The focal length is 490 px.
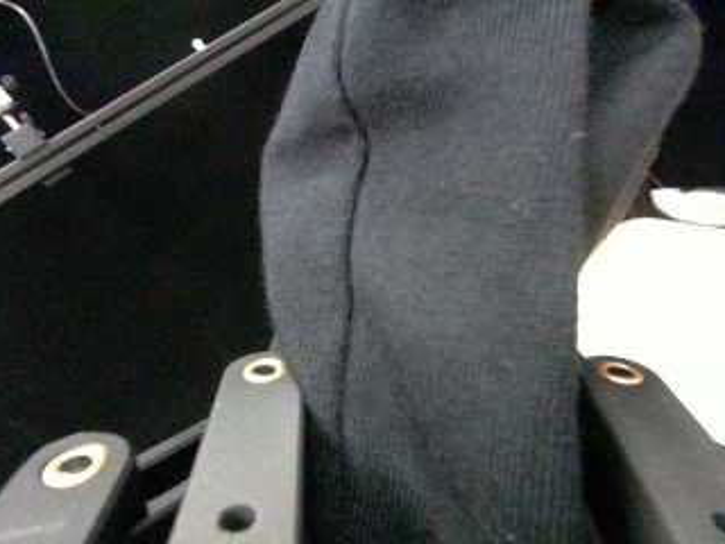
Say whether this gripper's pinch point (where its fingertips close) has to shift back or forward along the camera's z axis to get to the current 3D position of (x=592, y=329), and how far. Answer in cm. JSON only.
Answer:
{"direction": "forward", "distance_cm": 27.2}

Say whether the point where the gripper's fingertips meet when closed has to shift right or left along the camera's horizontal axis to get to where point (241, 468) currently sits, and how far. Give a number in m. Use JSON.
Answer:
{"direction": "left", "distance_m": 0.023}

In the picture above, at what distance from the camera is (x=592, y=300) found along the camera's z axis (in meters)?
0.410

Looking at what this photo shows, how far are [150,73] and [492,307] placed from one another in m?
0.882

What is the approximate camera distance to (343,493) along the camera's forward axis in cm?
7.0

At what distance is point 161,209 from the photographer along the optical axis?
0.876 meters

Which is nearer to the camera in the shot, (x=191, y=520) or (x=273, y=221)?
(x=191, y=520)

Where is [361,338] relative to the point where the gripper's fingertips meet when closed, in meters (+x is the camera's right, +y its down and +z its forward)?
(-0.009, 0.003, -0.039)

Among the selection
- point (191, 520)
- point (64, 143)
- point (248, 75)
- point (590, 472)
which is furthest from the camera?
point (248, 75)

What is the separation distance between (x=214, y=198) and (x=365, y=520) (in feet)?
2.953

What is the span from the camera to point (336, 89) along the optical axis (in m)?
0.077

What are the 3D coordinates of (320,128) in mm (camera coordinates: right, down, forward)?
(-7, -23, 80)

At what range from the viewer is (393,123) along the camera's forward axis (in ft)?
0.246

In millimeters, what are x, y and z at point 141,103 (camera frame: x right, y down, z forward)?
(-352, -269, 781)

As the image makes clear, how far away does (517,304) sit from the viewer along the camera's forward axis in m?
0.062

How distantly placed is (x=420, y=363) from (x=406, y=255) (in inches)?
0.60

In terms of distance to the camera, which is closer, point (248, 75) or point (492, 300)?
point (492, 300)

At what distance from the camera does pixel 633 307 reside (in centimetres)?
38.3

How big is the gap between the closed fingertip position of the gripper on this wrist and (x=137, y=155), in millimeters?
838

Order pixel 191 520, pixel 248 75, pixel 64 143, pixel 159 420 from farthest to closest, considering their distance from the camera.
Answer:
pixel 159 420 > pixel 248 75 > pixel 64 143 > pixel 191 520

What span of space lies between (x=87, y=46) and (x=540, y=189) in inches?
35.03

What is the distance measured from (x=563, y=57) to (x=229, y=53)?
2.827 feet

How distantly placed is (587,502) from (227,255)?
94.1 cm

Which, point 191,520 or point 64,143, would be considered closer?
point 191,520

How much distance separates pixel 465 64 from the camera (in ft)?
0.226

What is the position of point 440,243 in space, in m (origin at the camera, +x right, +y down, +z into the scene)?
(0.011, -0.004, 0.068)

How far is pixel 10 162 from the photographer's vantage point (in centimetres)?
75.2
